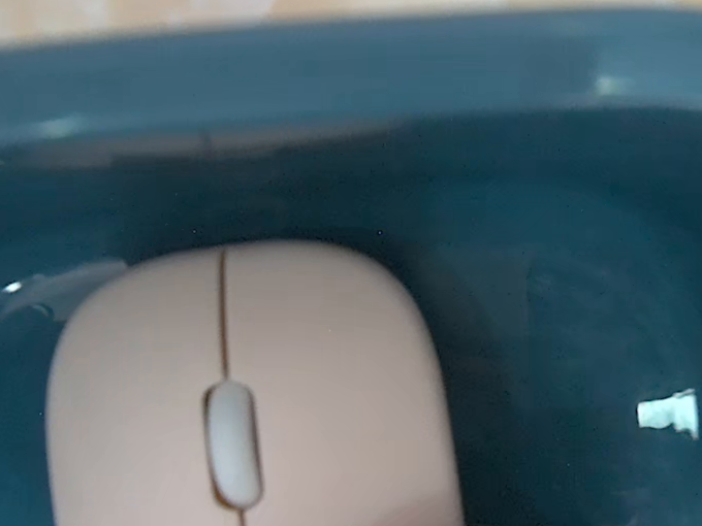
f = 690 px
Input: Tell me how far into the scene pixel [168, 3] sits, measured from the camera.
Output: About 0.112 m
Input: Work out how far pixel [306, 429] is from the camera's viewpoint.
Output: About 0.090 m
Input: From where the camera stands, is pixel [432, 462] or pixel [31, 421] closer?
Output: Pixel [432, 462]
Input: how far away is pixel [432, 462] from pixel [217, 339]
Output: About 0.031 m
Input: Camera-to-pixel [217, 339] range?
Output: About 0.093 m
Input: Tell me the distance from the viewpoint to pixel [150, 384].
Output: About 0.093 m
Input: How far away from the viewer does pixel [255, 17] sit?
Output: About 0.110 m
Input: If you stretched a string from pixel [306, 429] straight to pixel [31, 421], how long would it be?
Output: About 0.051 m
